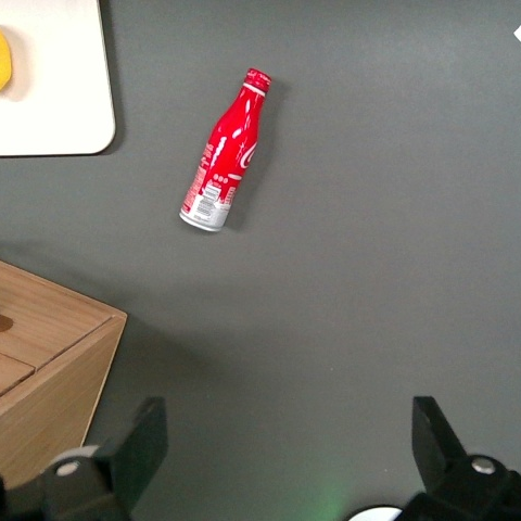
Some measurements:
**how wide would u say the coke bottle is
Report lengths in inches.**
2 inches.

**Let me know the length of the coke bottle. Report lengths in inches.**
7 inches.

